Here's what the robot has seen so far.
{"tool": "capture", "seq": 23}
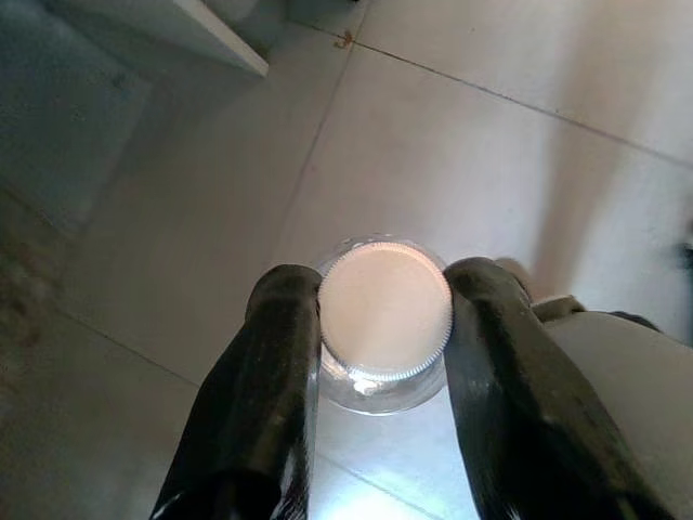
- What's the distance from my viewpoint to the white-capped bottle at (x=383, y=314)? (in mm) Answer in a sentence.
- The camera sees the white-capped bottle at (x=383, y=314) at a depth of 88mm.
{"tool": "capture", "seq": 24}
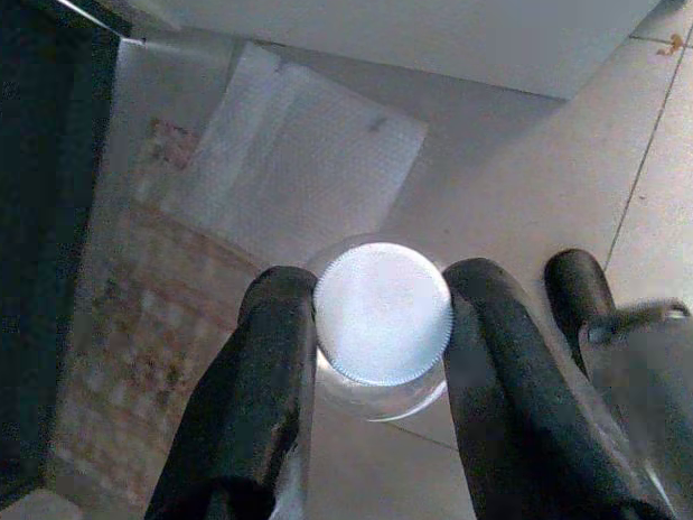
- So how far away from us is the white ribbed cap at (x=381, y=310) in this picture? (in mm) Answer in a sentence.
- The white ribbed cap at (x=381, y=310) has a depth from the camera of 89mm.
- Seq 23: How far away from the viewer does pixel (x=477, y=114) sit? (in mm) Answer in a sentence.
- The distance from the camera to pixel (x=477, y=114) is 581mm.
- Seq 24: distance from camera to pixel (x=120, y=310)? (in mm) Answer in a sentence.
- Seen from the camera, pixel (x=120, y=310) lies at a depth of 774mm.
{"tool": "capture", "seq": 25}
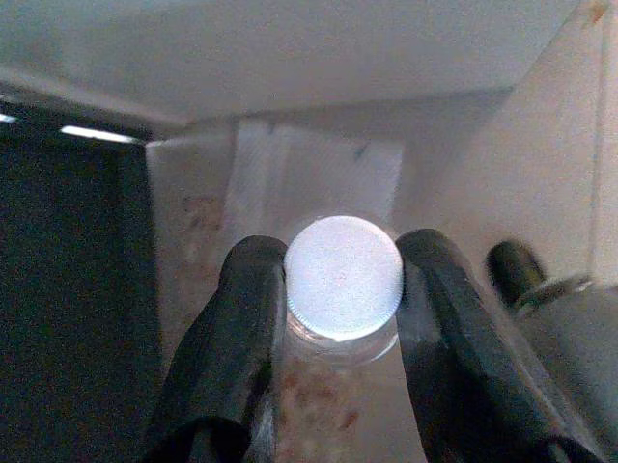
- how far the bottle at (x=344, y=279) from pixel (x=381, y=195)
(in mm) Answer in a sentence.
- The straight-line distance between the bottle at (x=344, y=279) and pixel (x=381, y=195) is 562mm.
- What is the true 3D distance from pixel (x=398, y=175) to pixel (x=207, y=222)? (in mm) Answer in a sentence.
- The straight-line distance between pixel (x=398, y=175) and pixel (x=207, y=222) is 388mm.
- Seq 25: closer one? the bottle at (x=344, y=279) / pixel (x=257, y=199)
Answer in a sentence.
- Looking at the bottle at (x=344, y=279) and pixel (x=257, y=199), what sits nearer the lens is the bottle at (x=344, y=279).
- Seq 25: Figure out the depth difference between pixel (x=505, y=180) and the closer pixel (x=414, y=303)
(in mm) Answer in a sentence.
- Behind pixel (x=414, y=303), at a greater camera distance, sits pixel (x=505, y=180), by 491mm.
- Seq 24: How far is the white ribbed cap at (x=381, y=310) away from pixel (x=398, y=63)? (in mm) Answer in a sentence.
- In the real scene, the white ribbed cap at (x=381, y=310) and pixel (x=398, y=63) are separated by 585mm, point to point.
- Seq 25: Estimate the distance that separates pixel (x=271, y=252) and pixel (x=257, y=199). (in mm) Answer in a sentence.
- Pixel (x=271, y=252) and pixel (x=257, y=199) sit about 641mm from each other.
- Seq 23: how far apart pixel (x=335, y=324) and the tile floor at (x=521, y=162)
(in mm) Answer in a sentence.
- The straight-line distance between pixel (x=335, y=324) and the tile floor at (x=521, y=162) is 557mm.
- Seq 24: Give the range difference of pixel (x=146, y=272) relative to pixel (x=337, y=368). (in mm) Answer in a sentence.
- Compared with pixel (x=337, y=368), pixel (x=146, y=272) is farther from the lens by 666mm.
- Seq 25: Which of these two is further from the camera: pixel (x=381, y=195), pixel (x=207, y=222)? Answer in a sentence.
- Of the two, pixel (x=381, y=195) and pixel (x=207, y=222), the farther is pixel (x=207, y=222).
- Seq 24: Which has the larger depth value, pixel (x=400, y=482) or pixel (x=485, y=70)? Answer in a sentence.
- Between pixel (x=400, y=482) and pixel (x=485, y=70), the one lying at greater depth is pixel (x=400, y=482).
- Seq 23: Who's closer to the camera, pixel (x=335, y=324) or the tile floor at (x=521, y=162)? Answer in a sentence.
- Between the tile floor at (x=521, y=162) and pixel (x=335, y=324), the nearer to the camera turns out to be pixel (x=335, y=324).
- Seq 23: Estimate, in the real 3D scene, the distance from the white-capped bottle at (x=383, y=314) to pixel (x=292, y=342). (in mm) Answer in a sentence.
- The direct distance between the white-capped bottle at (x=383, y=314) and pixel (x=292, y=342) works out to 24mm.
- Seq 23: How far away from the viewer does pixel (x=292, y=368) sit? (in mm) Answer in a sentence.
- Along the camera's viewing axis, pixel (x=292, y=368) is 64mm out.
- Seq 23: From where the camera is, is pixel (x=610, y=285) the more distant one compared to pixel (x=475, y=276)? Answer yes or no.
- yes
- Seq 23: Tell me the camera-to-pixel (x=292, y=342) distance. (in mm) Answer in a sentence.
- Measured from the camera, pixel (x=292, y=342) is 70mm away.
